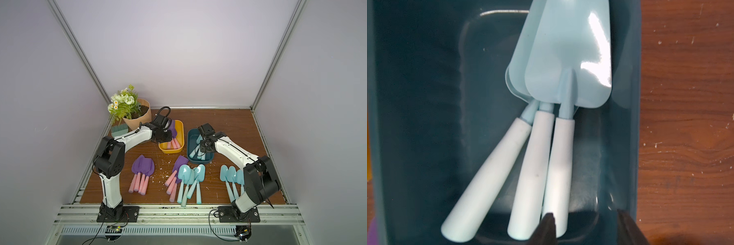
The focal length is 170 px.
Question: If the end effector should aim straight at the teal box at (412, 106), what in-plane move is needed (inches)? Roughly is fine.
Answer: 5 inches to the left and 2 inches up, roughly.

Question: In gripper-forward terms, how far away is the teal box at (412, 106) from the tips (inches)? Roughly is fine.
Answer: The teal box at (412, 106): 2 inches.

